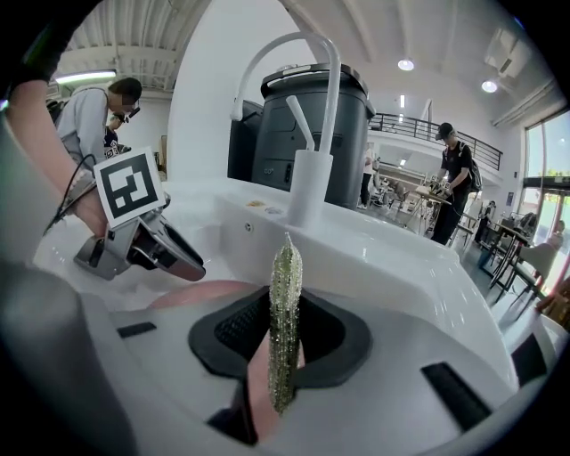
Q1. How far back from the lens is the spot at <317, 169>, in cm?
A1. 17.0 cm

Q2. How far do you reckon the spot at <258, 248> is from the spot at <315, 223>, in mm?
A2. 114 mm

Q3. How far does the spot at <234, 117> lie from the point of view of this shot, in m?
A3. 0.234 m

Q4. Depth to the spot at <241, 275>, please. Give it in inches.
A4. 10.7 in

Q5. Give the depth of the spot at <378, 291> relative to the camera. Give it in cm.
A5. 12.1 cm

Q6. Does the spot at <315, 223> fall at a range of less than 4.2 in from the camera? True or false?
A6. false

